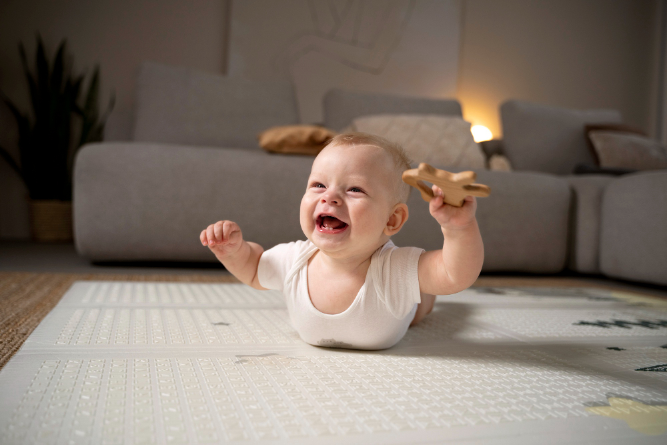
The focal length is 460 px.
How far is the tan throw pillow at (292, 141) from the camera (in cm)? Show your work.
Opposite edges: (260, 133), (333, 137)
Physical size ≈ 26.7 cm
Size in pixels = √((333 - 260)² + (137 - 133)²) = 73 px
Depth = focal length · physical size / size in pixels = 460 · 26.7 / 73 = 168.2 cm
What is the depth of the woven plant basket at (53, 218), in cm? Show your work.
Opposite edges: (30, 220), (72, 220)
Physical size ≈ 22.1 cm
Size in pixels = 72 - 30 = 42 px
Depth = focal length · physical size / size in pixels = 460 · 22.1 / 42 = 242.0 cm
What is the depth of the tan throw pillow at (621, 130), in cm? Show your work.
Opposite edges: (584, 135), (645, 135)
Physical size ≈ 31.9 cm
Size in pixels = 645 - 584 = 61 px
Depth = focal length · physical size / size in pixels = 460 · 31.9 / 61 = 240.6 cm
